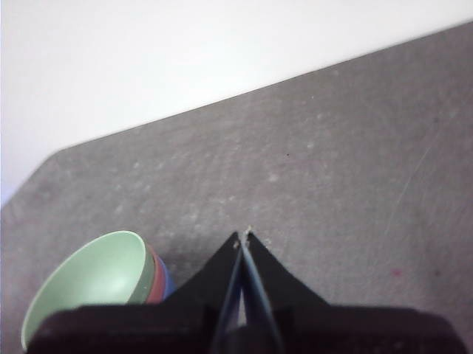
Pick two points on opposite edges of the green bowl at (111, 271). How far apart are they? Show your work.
Actual size ≈ 15.0 cm
Edge pixels: (29, 306), (151, 257)
Size in pixels = √((151 − 29)² + (306 − 257)²) = 131 px
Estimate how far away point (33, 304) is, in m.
0.37
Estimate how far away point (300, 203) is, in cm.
47.6
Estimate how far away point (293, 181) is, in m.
0.52
